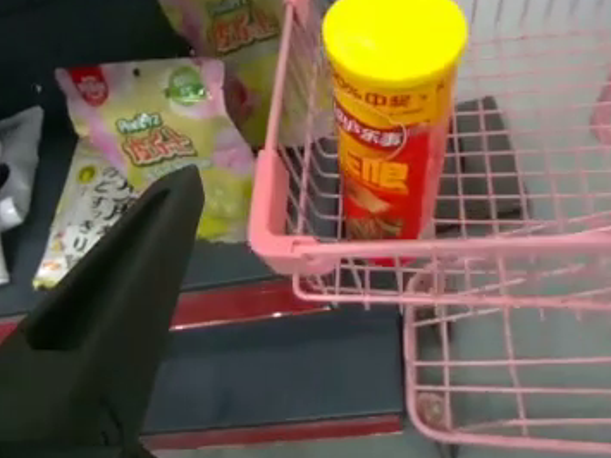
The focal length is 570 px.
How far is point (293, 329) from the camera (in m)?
0.955
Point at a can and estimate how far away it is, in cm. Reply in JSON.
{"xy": [393, 24], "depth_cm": 27.1}
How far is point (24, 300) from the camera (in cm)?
62.7
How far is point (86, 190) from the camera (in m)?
0.650
